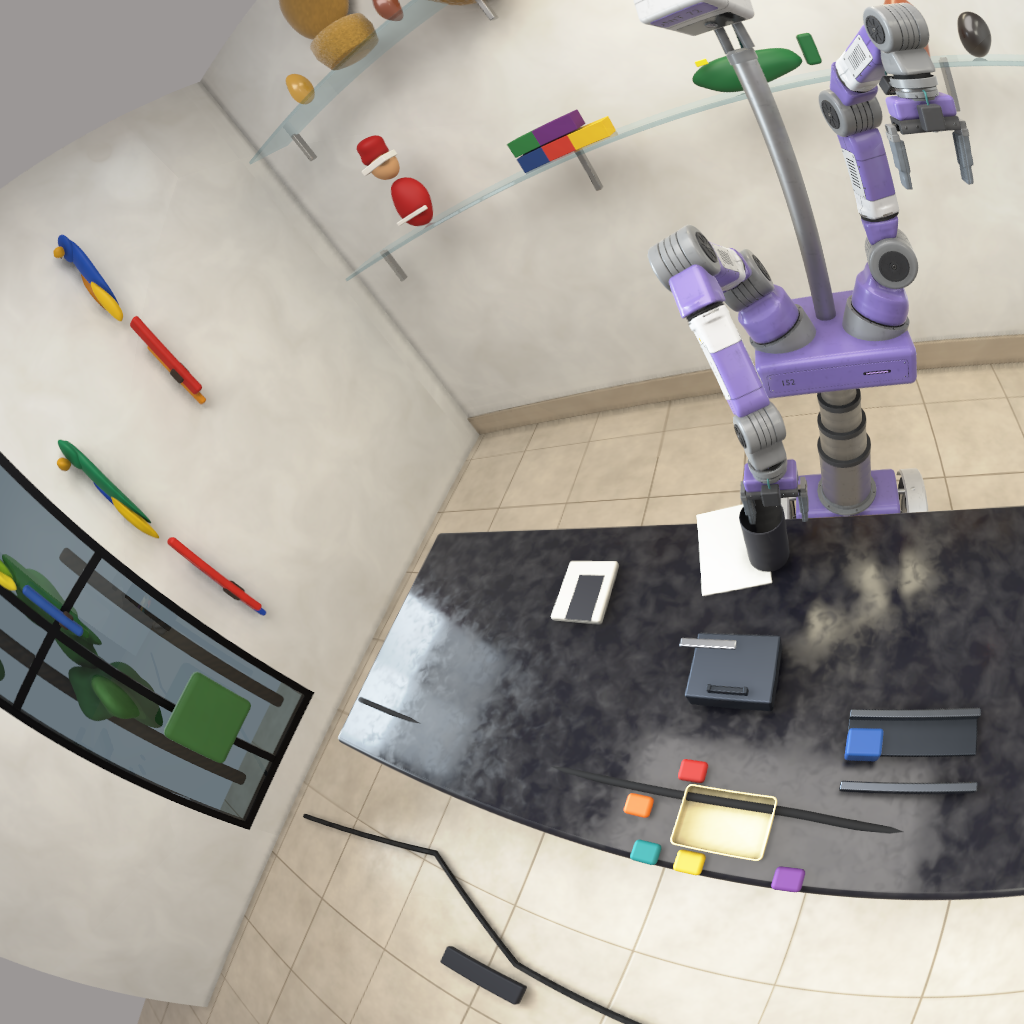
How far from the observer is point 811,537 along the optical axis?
2.946ft

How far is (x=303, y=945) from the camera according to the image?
148.4 centimetres

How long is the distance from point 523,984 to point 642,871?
573 mm

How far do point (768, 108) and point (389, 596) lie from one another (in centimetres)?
274.1

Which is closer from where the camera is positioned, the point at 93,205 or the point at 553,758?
the point at 553,758

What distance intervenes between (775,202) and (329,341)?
2.303 metres

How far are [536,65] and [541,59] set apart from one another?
3.5cm

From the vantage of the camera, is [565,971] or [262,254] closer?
[565,971]

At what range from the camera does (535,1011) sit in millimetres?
1001

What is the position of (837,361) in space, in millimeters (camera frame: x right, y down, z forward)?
(687, -318, 854)

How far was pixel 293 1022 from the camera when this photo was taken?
1188mm

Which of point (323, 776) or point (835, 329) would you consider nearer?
point (835, 329)

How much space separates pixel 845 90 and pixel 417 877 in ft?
8.332

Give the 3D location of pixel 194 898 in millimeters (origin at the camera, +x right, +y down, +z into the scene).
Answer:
(-1558, 1896, 1535)

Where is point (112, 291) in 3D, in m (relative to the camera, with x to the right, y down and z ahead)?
(-1.756, -0.969, 1.518)

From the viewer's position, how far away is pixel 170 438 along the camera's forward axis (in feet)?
5.894

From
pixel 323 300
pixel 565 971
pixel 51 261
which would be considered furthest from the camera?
pixel 323 300

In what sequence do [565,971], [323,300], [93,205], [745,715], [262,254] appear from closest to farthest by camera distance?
1. [745,715]
2. [565,971]
3. [93,205]
4. [262,254]
5. [323,300]

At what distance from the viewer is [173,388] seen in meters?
1.801

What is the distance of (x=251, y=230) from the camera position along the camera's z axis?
2.058 m

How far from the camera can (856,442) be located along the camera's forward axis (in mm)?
1079

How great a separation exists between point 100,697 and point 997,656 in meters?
2.632

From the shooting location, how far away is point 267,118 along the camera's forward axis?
5.982 ft
